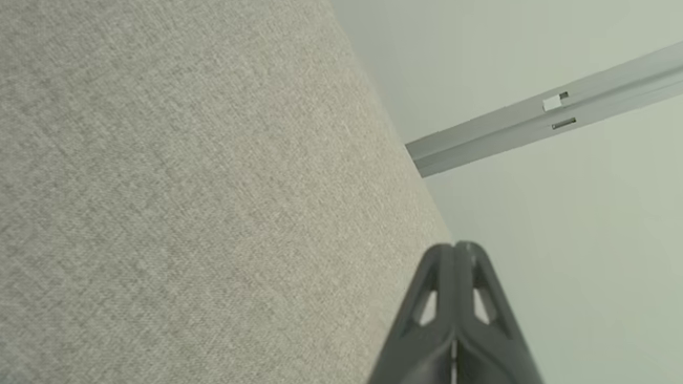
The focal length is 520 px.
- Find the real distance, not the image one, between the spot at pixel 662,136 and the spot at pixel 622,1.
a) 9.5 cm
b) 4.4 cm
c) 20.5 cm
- c
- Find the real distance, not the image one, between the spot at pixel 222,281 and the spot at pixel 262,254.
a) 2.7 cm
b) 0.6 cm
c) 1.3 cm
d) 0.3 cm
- a
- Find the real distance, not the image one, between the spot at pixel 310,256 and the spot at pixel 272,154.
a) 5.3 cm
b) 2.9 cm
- a
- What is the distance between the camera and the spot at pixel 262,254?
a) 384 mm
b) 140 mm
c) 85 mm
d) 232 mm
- d
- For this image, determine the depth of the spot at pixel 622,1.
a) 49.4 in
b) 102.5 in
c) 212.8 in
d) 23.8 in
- d
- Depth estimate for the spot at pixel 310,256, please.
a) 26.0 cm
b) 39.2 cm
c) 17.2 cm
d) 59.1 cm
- a
